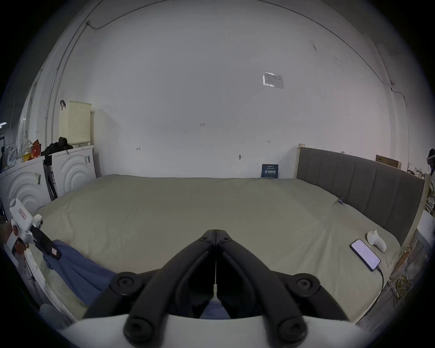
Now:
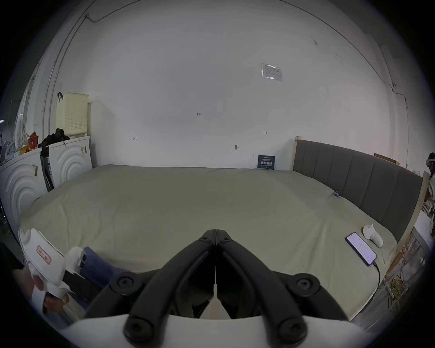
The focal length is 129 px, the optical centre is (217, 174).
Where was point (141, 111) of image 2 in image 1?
[144, 121]
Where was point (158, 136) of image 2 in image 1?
[162, 147]
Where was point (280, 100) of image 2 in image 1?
[282, 109]
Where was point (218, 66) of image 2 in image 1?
[221, 76]
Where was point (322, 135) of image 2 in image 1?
[324, 141]
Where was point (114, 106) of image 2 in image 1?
[117, 115]
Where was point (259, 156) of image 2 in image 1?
[263, 165]
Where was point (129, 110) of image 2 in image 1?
[133, 120]
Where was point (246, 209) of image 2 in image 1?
[253, 220]
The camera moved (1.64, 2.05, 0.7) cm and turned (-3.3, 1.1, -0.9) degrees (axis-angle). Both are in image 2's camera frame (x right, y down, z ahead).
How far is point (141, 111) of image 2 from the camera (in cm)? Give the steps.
Same point in image 1: (144, 121)
Lens distortion: too large to triangulate
Estimated depth ~ 97.5 cm
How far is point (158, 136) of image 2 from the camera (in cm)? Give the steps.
Same point in image 1: (162, 147)
Lens distortion: too large to triangulate
Estimated depth ~ 106.0 cm
